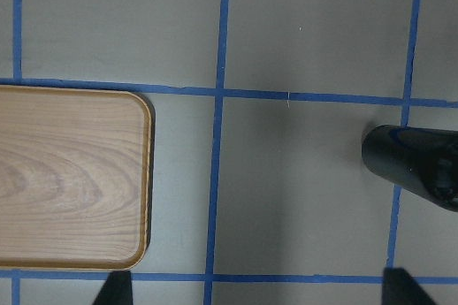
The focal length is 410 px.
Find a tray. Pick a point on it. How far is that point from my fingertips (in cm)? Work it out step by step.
Where the fingertips would meet: at (254, 279), depth ≈ 16.0 cm
Tray: at (44, 168), depth ≈ 50.1 cm
Forward = object depth − fingertip depth = 50.1 − 16.0 = 34.1 cm
Right of the fingertips ≈ -23.2 cm
Down from the fingertips ≈ -1.1 cm
Distance = √(forward² + right² + down²) = √(34.1² + (-23.2)² + (-1.1)²) = 41.3 cm
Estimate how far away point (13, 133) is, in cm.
49.4
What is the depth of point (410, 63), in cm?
52.4
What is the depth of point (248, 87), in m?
0.512
